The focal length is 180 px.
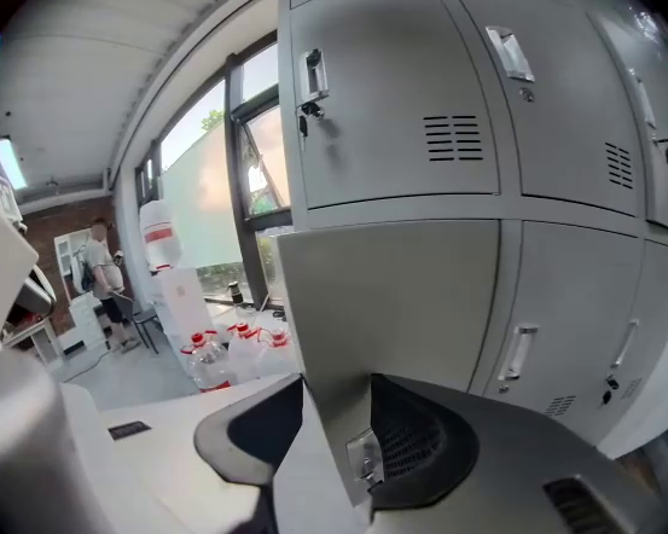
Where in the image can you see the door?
(381, 312)

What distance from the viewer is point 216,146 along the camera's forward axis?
4.126ft

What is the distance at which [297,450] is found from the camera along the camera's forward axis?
0.60m

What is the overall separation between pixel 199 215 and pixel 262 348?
58.76 inches

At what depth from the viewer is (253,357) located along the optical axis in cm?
78.5

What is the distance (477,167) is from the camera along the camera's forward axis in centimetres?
16.6

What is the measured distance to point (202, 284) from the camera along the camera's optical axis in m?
1.78

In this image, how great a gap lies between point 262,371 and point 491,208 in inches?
36.44

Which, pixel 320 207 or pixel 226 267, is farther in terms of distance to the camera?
pixel 226 267

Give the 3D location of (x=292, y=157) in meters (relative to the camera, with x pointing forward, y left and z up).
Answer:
(0.253, 0.062, 0.165)

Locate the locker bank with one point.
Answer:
[393,106]

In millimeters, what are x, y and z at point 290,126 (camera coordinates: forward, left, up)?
(241, 68, 216)

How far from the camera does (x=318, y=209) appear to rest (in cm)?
25.8

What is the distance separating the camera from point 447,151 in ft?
0.58

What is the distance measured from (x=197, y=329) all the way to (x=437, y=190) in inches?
57.55

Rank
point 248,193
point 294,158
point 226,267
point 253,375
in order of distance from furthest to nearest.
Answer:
point 226,267 → point 248,193 → point 253,375 → point 294,158

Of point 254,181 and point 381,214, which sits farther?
point 254,181

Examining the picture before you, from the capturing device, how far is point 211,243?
153.1 cm

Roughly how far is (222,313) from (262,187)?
1.07m
